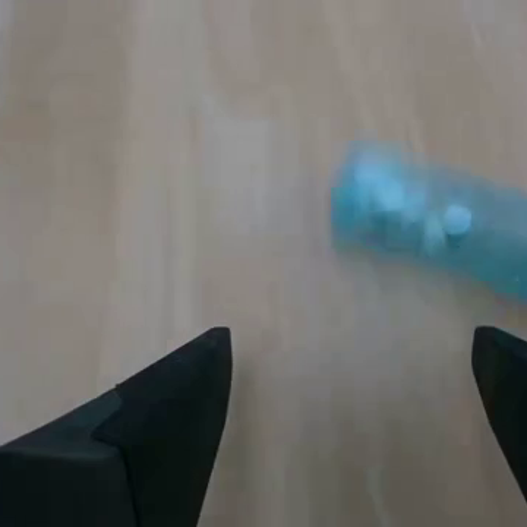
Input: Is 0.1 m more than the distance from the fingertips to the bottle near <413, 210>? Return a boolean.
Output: True
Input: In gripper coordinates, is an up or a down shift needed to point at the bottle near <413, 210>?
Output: Up
